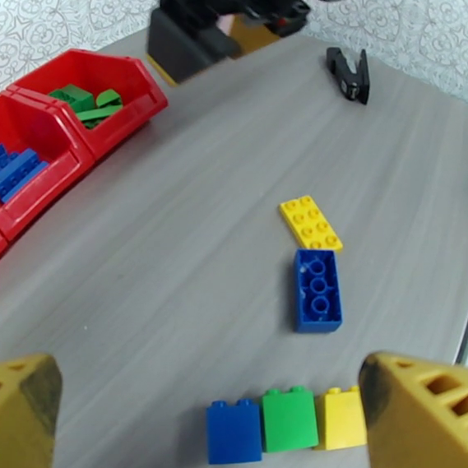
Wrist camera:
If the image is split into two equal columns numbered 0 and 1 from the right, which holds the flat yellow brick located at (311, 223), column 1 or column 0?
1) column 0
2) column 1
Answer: 1
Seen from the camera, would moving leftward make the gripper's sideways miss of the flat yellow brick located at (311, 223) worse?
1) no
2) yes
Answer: 2
